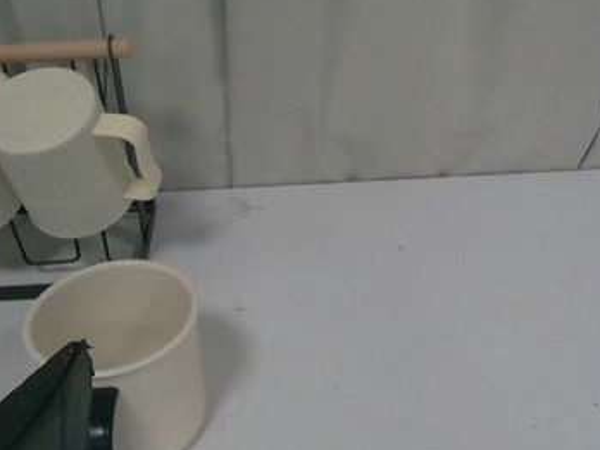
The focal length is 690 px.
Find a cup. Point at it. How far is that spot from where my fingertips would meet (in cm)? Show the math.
Where the fingertips would meet: pixel (343, 345), depth ~ 10.0 cm
Cup: pixel (133, 307), depth ~ 43.2 cm
Forward = object depth - fingertip depth = 43.2 - 10.0 = 33.2 cm
Right of the fingertips ~ -10.6 cm
Down from the fingertips ~ 5.1 cm
Distance = sqrt(forward**2 + right**2 + down**2) = sqrt(33.2**2 + (-10.6)**2 + 5.1**2) = 35.2 cm
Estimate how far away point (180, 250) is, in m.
0.57
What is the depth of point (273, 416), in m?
0.42
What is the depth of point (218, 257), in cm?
56.2
